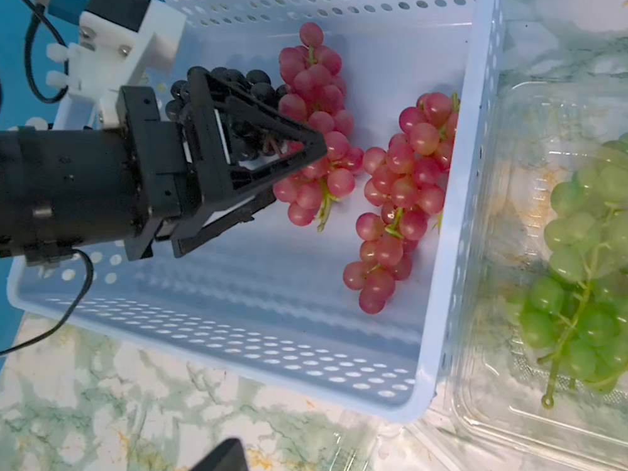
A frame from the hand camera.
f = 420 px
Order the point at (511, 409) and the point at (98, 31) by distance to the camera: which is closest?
That's the point at (511, 409).
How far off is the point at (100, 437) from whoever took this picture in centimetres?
About 42.7 cm.
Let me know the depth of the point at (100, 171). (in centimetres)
Depth: 24.8 cm.
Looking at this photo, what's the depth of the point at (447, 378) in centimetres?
Approximately 25.8 cm.
